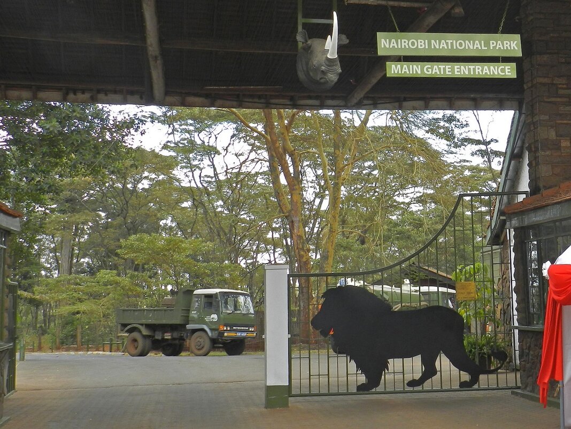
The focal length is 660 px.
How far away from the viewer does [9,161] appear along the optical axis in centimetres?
1409

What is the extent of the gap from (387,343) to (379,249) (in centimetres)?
1995

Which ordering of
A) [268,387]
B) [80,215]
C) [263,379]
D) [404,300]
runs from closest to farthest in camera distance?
1. [268,387]
2. [263,379]
3. [404,300]
4. [80,215]

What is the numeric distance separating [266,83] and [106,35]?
298 cm

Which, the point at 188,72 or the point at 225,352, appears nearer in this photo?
the point at 188,72

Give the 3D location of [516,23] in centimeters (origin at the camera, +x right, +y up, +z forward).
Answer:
(350, 289, 1002)

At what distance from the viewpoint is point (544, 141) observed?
9352 millimetres

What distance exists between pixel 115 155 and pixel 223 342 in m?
10.0

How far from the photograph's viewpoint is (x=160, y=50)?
894 centimetres

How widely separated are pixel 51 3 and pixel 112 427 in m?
5.40

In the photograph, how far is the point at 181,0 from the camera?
860 cm

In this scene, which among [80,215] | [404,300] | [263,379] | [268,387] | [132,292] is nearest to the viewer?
[268,387]

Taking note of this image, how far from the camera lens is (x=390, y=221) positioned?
28.8 meters

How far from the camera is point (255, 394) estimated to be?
35.1 feet

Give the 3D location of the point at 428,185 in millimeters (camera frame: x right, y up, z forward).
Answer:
(5051, 1039, 23312)

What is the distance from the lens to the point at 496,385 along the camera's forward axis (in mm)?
10477

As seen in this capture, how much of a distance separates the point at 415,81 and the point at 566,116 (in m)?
2.48

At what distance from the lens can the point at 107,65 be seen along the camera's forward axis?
10.1 meters

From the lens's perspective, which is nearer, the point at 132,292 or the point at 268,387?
the point at 268,387

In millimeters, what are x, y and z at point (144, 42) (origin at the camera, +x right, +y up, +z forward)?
(-1900, 2306, 8867)

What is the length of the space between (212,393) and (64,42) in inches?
237

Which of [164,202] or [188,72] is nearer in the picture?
[188,72]

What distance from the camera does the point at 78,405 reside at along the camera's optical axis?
9758 millimetres
